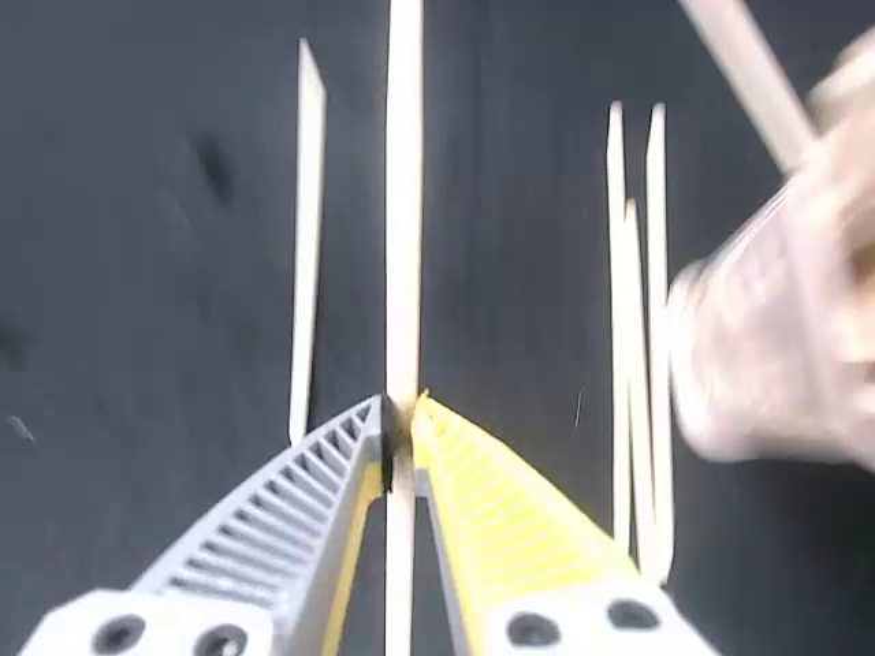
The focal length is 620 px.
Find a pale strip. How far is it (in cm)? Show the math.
Position in the image: (725, 23)
Endpoints: (732, 87), (776, 60)
Size in pixels = √((776 - 732)² + (87 - 60)²) = 52 px
Real size ≈ 2.4 cm
Depth = focal length × real size / size in pixels = 620 × 2.4 / 52 = 28.6 cm
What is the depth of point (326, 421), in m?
0.32
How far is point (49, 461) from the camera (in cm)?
35.2
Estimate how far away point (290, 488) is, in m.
0.10
